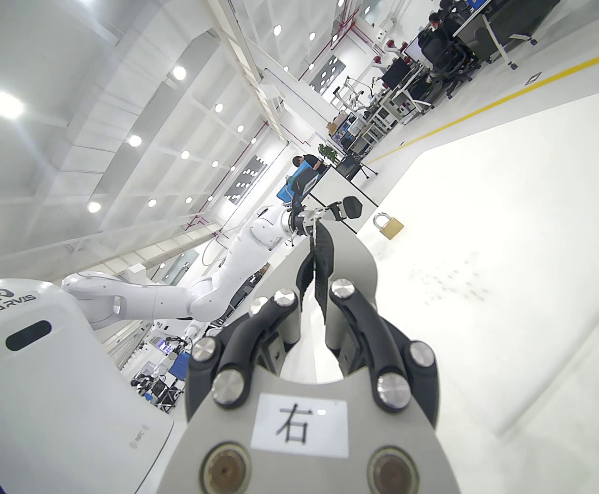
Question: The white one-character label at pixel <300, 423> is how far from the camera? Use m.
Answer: I'd estimate 0.054 m.

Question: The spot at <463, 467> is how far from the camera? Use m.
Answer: I'd estimate 0.150 m.

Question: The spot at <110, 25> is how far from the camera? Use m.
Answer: I'd estimate 2.048 m.

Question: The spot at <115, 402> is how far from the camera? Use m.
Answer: I'd estimate 0.323 m.

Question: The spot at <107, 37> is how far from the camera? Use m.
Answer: I'd estimate 2.101 m.

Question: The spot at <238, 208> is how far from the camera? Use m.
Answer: I'd estimate 6.548 m.

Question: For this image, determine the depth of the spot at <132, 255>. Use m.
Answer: It's roughly 5.089 m from the lens.

